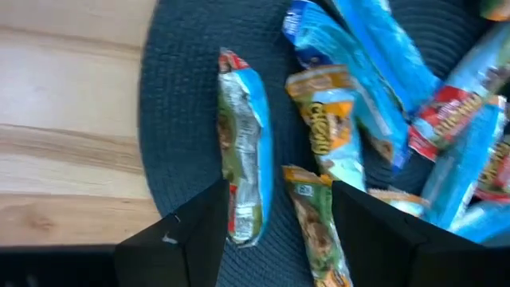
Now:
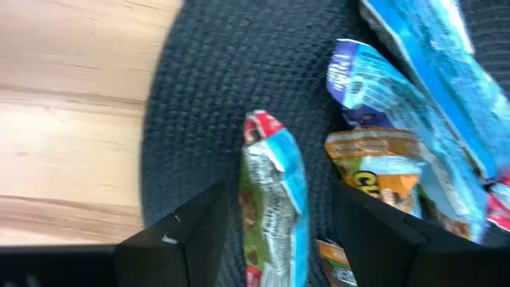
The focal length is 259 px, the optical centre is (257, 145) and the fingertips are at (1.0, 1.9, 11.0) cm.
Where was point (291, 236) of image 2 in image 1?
[257, 148]
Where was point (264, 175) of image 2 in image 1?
[235, 97]
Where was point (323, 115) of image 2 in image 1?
[283, 62]
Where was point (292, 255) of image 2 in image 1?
[258, 164]
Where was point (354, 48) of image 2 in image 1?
[303, 5]
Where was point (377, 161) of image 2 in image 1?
[323, 94]
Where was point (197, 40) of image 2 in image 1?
out of view
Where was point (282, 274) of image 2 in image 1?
[252, 184]
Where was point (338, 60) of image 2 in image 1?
[291, 13]
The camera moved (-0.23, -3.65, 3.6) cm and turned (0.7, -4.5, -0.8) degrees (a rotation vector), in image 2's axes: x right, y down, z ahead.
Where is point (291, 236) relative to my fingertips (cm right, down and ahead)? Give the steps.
Match in image 1: (257, 148)
Lens distortion: small
Without the rotation = (257, 148) rotated by (-0.7, 4.5, 0.8) degrees = (277, 151)
Parallax in y = 151 - 236 = -85 px
Pixels from centre = 151 - 145 = 6 px
Depth = (focal length · move down - pixels from centre · move ahead) / parallax = (259 · (-3.65) - 6 · 3.6) / (-85) = (-945.35 - 21.6) / (-85) = -966.95 / (-85) = 11.4 cm
Right of the camera = (x - centre x) · depth / focal length = (291 - 257) · 11.4 / 259 = 1.5 cm
Down from the camera = (y - centre y) · depth / focal length = (236 - 145) · 11.4 / 259 = 4.0 cm
From the fingertips = (right, down, depth) - fingertips = (1.5, 4.0, 11.4) - (1.0, 1.9, 11.0) = (0.5, 2.1, 0.4) cm
Between the fingers? no
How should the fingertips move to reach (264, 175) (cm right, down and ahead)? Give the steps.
Match in image 1: (235, 97)
Lens distortion: small
Without the rotation = (235, 97) rotated by (-0.7, 4.5, 0.8) degrees = (256, 100)
Parallax in y = 100 - 175 = -75 px
Pixels from centre = 100 - 145 = -45 px
Depth = (focal length · move down - pixels from centre · move ahead) / parallax = (259 · (-3.65) - (-45) · 3.6) / (-75) = (-945.35 - (-162)) / (-75) = -783.35 / (-75) = 10.4 cm
Right of the camera = (x - centre x) · depth / focal length = (264 - 257) · 10.4 / 259 = 0.3 cm
Down from the camera = (y - centre y) · depth / focal length = (175 - 145) · 10.4 / 259 = 1.2 cm
From the fingertips = (right, down, depth) - fingertips = (0.3, 1.2, 10.4) - (1.0, 1.9, 11.0) = (-0.7, -0.7, -0.6) cm
Between the fingers? yes
